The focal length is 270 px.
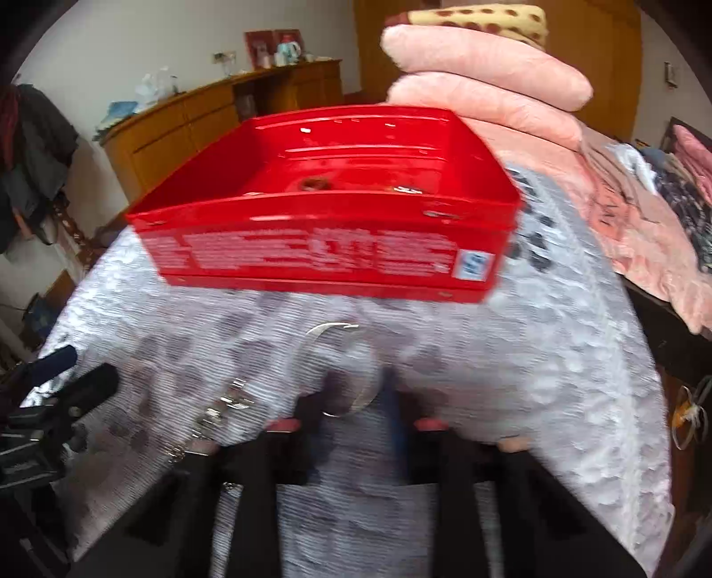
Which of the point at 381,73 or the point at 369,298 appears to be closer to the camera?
the point at 369,298

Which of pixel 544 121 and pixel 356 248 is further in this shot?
pixel 544 121

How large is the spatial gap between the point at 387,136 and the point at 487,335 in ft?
0.847

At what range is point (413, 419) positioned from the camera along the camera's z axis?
8.7 cm

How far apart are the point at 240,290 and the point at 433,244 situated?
5.01 inches

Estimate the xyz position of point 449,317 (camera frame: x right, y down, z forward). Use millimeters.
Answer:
(53, 8, 149)

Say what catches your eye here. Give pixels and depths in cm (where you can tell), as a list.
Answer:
- red tin (329, 249): 13.7 cm
- small silver chain (218, 414)
- thin silver bangle (343, 369)

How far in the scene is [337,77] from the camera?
79.58 inches

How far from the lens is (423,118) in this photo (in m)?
0.254

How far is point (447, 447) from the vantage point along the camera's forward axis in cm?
7.0

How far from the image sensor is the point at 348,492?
0.095 m

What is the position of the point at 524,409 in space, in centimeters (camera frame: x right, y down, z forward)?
(8.4, 5.3, 10.9)

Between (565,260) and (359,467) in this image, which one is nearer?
(359,467)

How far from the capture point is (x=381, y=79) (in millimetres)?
2863

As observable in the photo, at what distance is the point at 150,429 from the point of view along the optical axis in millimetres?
111

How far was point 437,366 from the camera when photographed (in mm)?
131

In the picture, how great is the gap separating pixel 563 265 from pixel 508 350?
4.08 inches

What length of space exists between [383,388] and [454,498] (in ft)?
0.248
